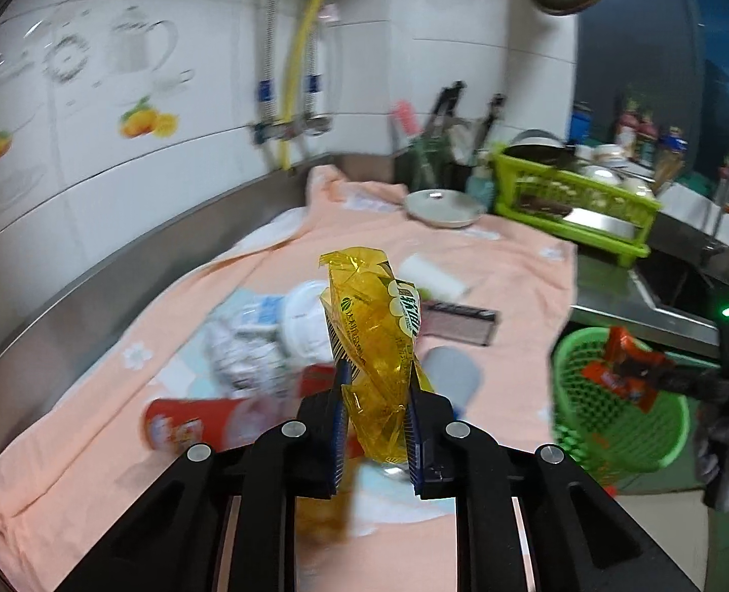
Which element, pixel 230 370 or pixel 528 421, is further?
pixel 528 421

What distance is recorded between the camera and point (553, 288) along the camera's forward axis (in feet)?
1.492

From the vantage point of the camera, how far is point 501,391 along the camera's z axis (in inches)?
11.69

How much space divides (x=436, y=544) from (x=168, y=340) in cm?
36.2

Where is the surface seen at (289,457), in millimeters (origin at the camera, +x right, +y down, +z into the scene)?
(-19, 41, 70)

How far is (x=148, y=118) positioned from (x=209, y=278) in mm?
256

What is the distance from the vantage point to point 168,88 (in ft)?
0.988

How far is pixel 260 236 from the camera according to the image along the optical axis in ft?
1.671

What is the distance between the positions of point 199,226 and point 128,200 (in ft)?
0.434

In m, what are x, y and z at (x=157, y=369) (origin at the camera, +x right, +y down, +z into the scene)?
(-0.247, 0.088, 0.305)

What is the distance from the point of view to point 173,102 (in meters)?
0.321

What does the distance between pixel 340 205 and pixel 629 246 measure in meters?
0.687

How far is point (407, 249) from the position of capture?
21.34 inches

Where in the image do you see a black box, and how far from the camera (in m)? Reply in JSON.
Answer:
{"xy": [459, 317], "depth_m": 0.337}

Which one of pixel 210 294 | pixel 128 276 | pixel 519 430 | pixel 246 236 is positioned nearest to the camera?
pixel 519 430

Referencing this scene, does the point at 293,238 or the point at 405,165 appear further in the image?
the point at 405,165

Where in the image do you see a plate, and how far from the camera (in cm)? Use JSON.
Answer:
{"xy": [444, 206], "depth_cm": 70.3}

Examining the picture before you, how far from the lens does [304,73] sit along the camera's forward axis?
0.524m

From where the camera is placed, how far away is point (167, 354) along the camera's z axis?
1.061 ft

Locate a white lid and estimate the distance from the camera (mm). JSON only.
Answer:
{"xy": [304, 317], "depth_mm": 291}

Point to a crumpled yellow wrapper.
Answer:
(373,328)

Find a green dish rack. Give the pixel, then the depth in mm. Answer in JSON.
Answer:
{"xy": [576, 200], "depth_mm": 517}

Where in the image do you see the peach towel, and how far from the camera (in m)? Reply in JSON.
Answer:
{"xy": [500, 266], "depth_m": 0.497}
